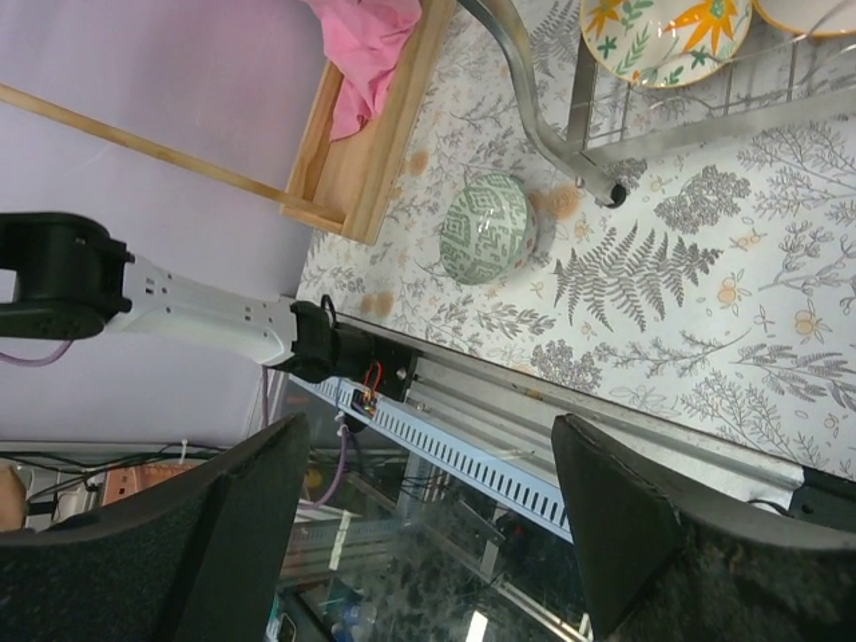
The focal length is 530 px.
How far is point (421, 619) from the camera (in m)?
0.579
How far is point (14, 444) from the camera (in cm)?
71.8
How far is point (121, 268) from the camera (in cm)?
44.7
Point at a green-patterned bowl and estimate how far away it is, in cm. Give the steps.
Pixel: (488, 234)
Edge pixels: (465, 187), (504, 273)
Span in the image = √((504 - 465)² + (273 - 187)²) = 94 px
True span ≈ 10.2 cm
Depth = focal length × true span / span in the image = 530 × 10.2 / 94 = 57.5 cm
